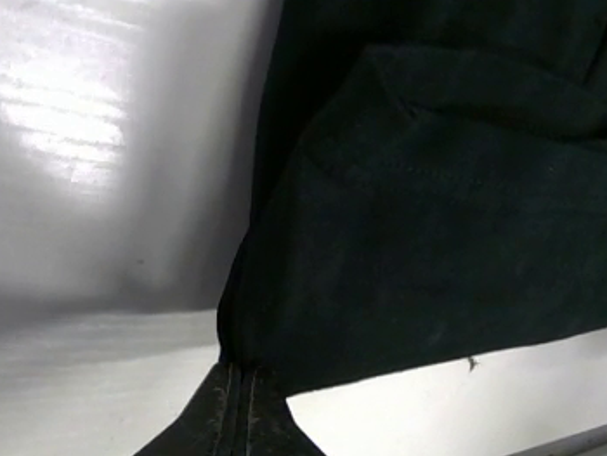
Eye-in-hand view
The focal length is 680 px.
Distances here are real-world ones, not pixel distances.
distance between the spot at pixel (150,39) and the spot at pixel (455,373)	19.9 centimetres.
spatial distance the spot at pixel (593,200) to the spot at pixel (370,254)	10.6 centimetres.
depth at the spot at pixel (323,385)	19.5 centimetres.
